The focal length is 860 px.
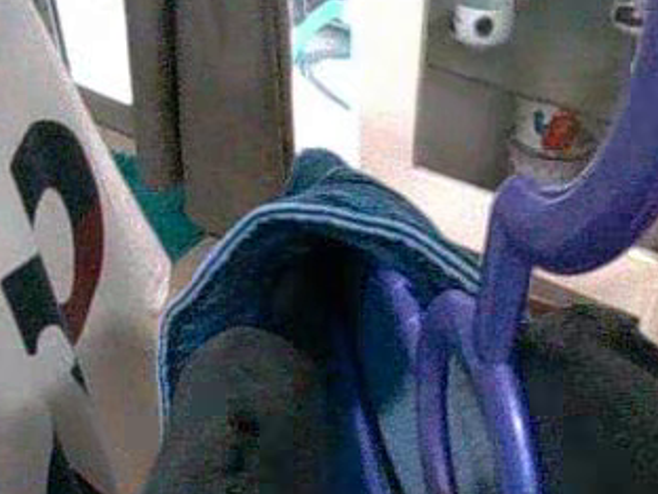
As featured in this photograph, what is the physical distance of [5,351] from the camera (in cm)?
28.3

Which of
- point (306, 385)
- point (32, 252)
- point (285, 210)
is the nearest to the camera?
point (306, 385)

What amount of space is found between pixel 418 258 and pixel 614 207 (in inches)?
2.23

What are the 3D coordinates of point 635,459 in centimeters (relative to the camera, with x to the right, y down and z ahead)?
(2.4, 1.7, 6.5)

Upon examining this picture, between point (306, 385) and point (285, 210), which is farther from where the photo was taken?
point (285, 210)

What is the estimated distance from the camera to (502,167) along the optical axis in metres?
0.82

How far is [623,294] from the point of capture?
718 mm

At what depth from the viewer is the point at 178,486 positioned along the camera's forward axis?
66mm

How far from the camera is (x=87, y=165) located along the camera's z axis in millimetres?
397

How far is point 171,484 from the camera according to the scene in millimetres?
66

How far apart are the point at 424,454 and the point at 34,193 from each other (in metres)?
0.27

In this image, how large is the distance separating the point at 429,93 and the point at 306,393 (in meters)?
0.69

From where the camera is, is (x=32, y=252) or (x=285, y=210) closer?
(x=285, y=210)

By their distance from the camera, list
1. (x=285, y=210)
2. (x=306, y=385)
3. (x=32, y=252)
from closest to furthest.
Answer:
(x=306, y=385) < (x=285, y=210) < (x=32, y=252)

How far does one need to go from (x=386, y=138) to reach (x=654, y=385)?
2.315 ft

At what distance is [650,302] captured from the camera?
697 millimetres

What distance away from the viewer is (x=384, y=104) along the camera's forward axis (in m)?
0.75

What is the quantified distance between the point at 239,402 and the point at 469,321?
2.7 centimetres

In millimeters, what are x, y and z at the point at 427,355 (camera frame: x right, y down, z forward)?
(13, 15, 114)

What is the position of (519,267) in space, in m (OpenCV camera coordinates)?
(0.017, 0.002, 0.074)

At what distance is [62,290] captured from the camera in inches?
14.30

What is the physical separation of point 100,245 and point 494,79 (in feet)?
1.51
